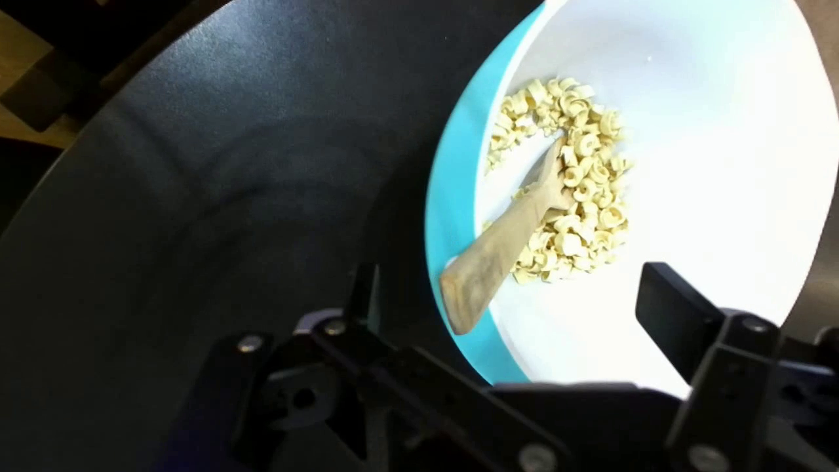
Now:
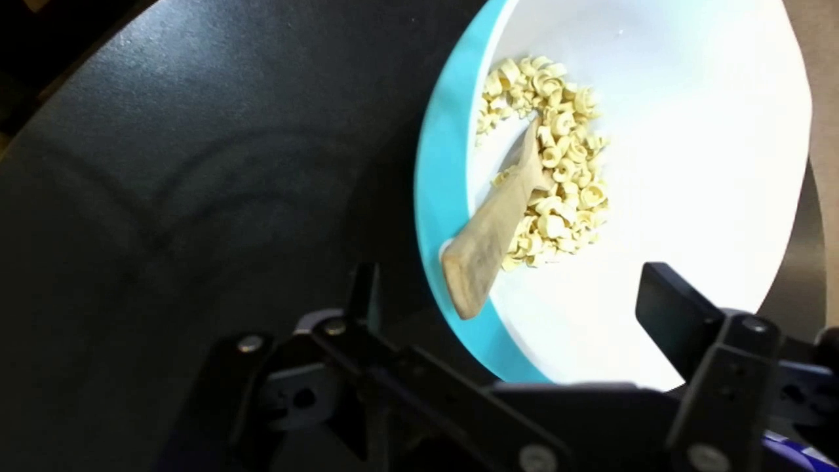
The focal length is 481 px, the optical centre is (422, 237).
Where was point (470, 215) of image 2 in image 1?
[477, 233]
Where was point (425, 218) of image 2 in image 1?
[433, 235]
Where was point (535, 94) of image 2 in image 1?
[561, 114]
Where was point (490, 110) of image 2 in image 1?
[515, 127]
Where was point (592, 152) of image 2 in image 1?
[615, 173]
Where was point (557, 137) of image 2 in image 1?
[580, 158]
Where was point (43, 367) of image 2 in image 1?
[87, 340]
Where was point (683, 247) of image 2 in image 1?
[699, 274]
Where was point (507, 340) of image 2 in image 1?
[505, 354]
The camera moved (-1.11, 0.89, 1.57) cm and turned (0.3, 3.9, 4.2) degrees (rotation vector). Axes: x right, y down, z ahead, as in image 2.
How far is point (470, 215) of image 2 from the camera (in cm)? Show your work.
Same point in image 1: (477, 233)
Lens distortion: small
Corrected for the turn = (477, 233) rotated by (-0.3, -3.9, -4.2) degrees = (444, 233)
Shift in x = 444 - 470 = -26 px
Pixels from centre = 444 - 422 = 22 px
Depth = (focal length * move right - pixels from centre * move ahead) / shift = (481 * (-1.11) - 22 * 1.57) / (-26) = (-533.91 - 34.54) / (-26) = -568.45 / (-26) = 21.9 cm
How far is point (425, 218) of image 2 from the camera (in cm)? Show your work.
Same point in image 1: (433, 235)
Lens distortion: small
Corrected for the turn = (433, 235) rotated by (-0.3, -3.9, -4.2) degrees = (400, 238)
Shift in x = 400 - 425 = -25 px
Pixels from centre = 400 - 422 = -22 px
Depth = (focal length * move right - pixels from centre * move ahead) / shift = (481 * (-1.11) - (-22) * 1.57) / (-25) = (-533.91 - (-34.54)) / (-25) = -499.37 / (-25) = 20.0 cm
